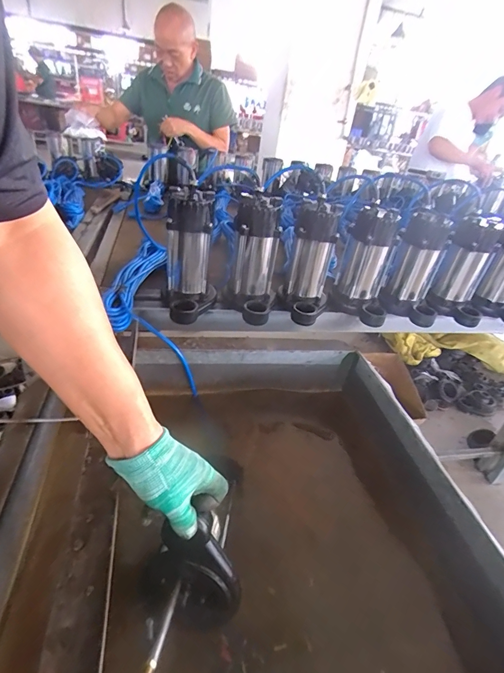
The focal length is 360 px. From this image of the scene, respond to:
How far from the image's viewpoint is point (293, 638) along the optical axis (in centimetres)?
47.1

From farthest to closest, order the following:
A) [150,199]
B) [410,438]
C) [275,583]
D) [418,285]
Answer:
1. [150,199]
2. [418,285]
3. [410,438]
4. [275,583]

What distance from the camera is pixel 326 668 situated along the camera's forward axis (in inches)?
17.82

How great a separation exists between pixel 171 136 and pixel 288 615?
5.441ft

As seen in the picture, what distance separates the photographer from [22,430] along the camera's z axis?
0.461 metres

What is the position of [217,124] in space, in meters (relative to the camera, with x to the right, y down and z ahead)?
(-0.156, -0.946, 1.607)

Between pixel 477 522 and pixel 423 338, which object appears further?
pixel 423 338

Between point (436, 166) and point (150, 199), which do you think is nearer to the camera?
point (150, 199)

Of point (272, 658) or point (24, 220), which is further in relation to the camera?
point (272, 658)

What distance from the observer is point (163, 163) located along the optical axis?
5.103 feet

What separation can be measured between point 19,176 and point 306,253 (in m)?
0.567

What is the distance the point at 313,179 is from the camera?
1.620 meters

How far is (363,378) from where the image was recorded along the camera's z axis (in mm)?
706

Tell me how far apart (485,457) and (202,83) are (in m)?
1.918

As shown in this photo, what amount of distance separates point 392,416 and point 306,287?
0.373 metres

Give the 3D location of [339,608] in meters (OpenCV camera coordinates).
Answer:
(0.120, 0.372, 0.493)

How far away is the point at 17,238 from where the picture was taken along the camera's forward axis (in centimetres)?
32.1

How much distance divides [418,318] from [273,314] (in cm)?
33.6

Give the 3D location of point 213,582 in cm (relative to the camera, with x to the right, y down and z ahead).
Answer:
(-4.4, 28.5, 41.7)

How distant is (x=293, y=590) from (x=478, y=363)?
1.967 m

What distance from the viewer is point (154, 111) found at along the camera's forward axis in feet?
5.075

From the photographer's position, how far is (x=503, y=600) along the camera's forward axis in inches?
16.24

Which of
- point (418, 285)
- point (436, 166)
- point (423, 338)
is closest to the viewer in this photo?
point (418, 285)
